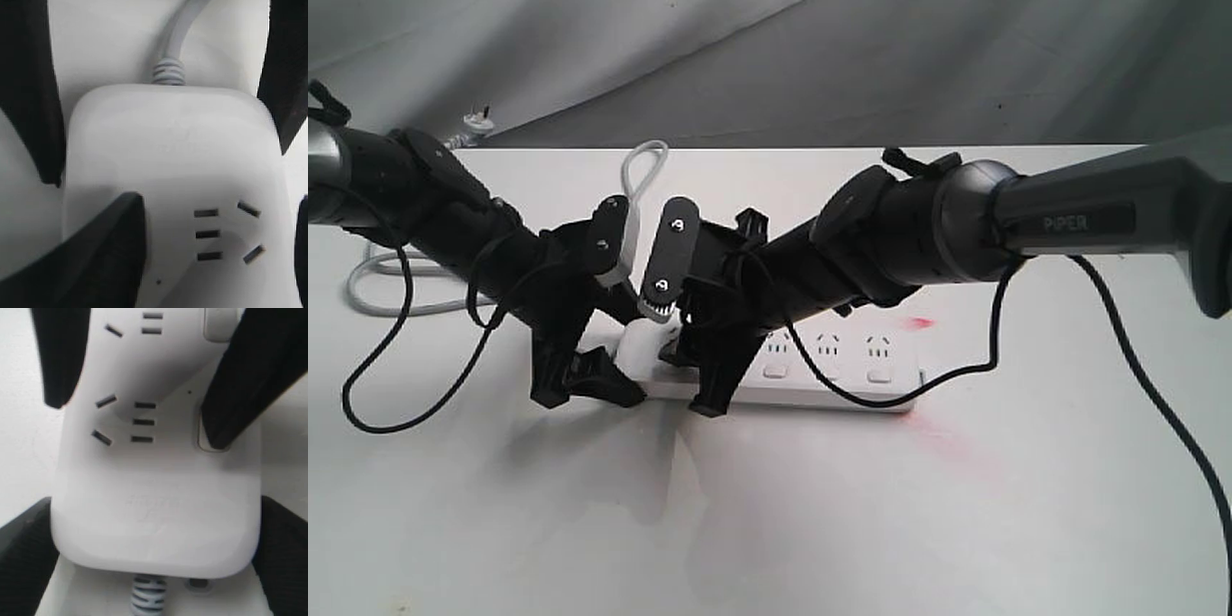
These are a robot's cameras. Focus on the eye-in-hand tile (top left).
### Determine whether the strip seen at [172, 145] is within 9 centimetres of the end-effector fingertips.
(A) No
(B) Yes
(B)

